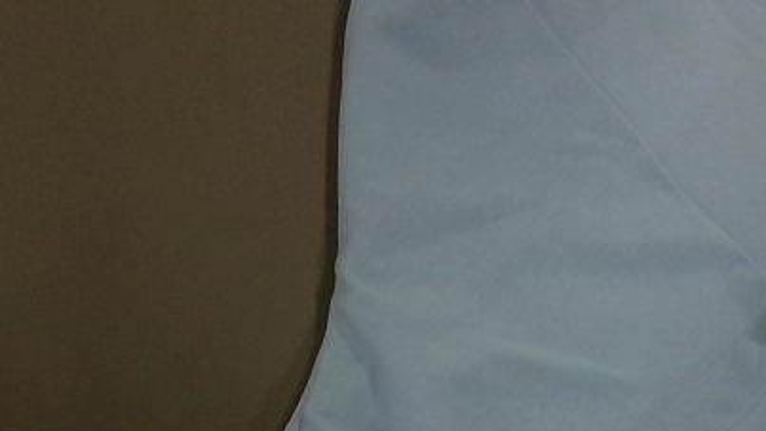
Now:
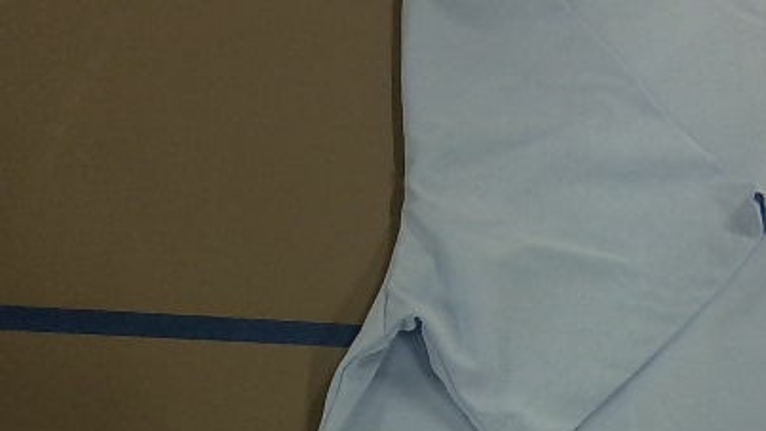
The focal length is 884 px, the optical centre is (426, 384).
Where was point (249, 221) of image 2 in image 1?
[132, 312]
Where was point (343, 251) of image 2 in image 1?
[253, 355]
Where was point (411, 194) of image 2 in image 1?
[343, 284]
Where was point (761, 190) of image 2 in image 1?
out of view
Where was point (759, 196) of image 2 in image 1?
out of view
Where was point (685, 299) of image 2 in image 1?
[694, 425]
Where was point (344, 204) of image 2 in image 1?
[260, 292]
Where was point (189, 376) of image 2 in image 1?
out of view
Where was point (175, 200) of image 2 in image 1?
[34, 282]
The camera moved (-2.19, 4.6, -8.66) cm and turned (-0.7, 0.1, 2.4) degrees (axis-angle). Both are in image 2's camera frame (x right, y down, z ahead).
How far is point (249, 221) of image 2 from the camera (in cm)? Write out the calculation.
Same point in image 1: (132, 312)
Lens distortion: small
With the camera's turn undone = (132, 312) rotated by (0.7, -0.1, -2.4) degrees = (127, 314)
Parallax in x = 127 - 249 = -122 px
Pixels from centre = 127 - 426 = -299 px
Depth = (focal length * move right - pixels from centre * move ahead) / parallax = (884 * (-2.19) - (-299) * (-8.66)) / (-122) = (-1935.96 - 2589.34) / (-122) = -4525.3 / (-122) = 37.1 cm
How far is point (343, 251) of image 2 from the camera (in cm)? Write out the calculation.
Same point in image 1: (253, 355)
Lens distortion: small
With the camera's turn undone = (253, 355) rotated by (0.7, -0.1, -2.4) degrees = (250, 351)
Parallax in y = 351 - 251 = 100 px
Pixels from centre = 351 - 384 = -33 px
Depth = (focal length * move down - pixels from centre * move ahead) / parallax = (884 * 4.6 - (-33) * (-8.66)) / 100 = (4066.4 - 285.78) / 100 = 3780.62 / 100 = 37.8 cm
